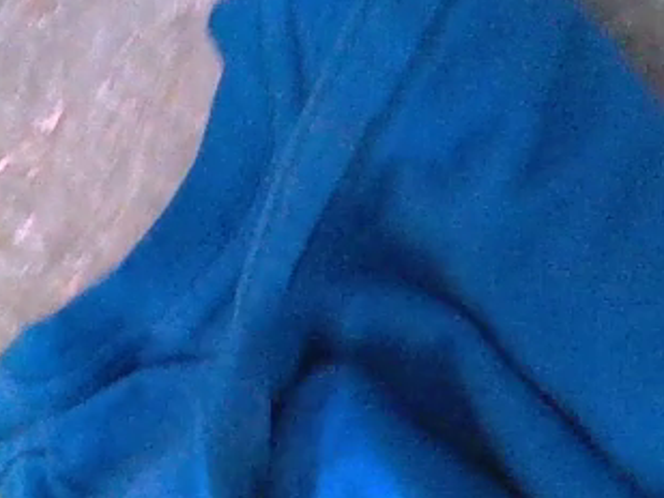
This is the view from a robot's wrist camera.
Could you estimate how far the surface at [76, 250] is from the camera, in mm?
~220 mm.

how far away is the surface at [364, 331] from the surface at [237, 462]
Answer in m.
~0.035 m.

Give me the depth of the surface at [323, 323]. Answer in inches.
~5.5 in.

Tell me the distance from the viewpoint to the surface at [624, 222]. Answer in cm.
~11.1 cm.

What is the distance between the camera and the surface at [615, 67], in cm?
~11.2 cm.

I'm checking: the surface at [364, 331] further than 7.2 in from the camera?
Nope.

